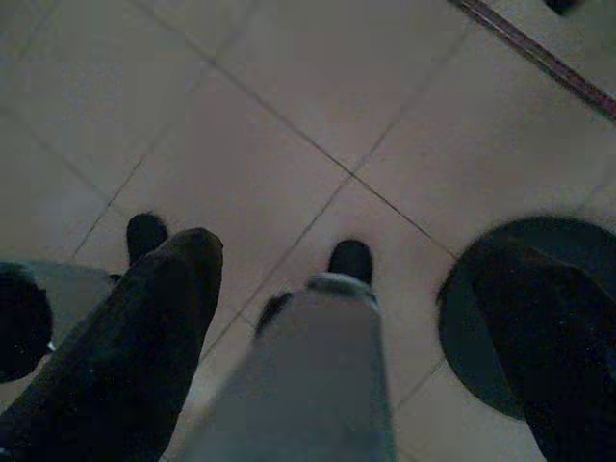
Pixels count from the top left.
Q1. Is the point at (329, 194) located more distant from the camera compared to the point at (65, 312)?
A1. yes

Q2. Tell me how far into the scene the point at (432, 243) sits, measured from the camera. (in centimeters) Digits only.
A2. 57.4

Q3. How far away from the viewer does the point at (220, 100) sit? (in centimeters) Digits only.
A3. 59.5

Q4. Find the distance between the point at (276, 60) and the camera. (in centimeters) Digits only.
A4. 58.2

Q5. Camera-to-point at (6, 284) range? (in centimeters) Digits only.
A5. 31.4

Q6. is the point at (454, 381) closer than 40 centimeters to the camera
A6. no

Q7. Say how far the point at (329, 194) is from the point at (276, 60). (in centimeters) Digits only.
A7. 21.6

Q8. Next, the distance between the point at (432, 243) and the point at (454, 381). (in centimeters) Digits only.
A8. 21.1

